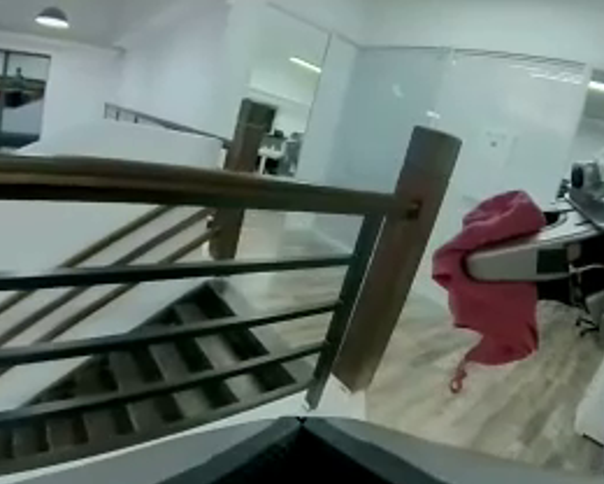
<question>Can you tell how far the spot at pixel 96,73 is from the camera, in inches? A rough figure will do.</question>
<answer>From the viewpoint of this photo, the spot at pixel 96,73 is 252 in away.</answer>
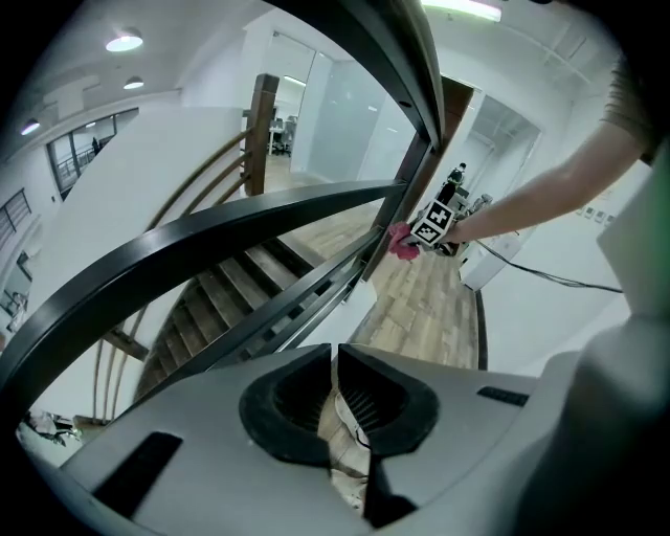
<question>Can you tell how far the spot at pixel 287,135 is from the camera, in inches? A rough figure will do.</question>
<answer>From the viewpoint of this photo, the spot at pixel 287,135 is 144 in away.</answer>
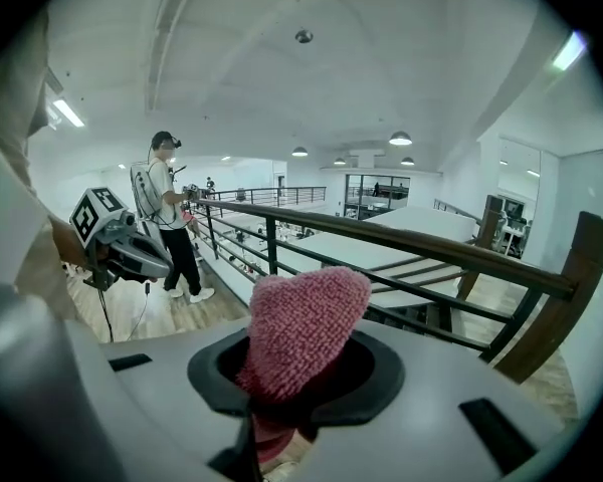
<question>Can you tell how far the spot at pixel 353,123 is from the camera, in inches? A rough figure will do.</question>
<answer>From the viewpoint of this photo, the spot at pixel 353,123 is 176 in away.</answer>
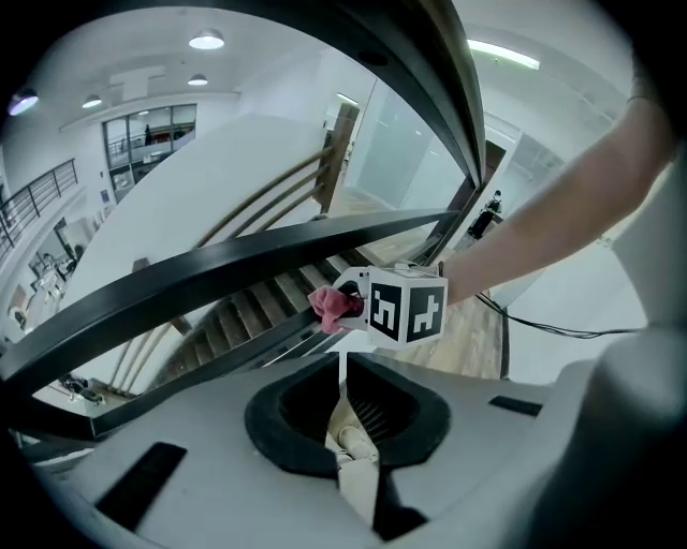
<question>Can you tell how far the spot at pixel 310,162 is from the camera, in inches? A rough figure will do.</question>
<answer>From the viewpoint of this photo, the spot at pixel 310,162 is 58 in away.</answer>
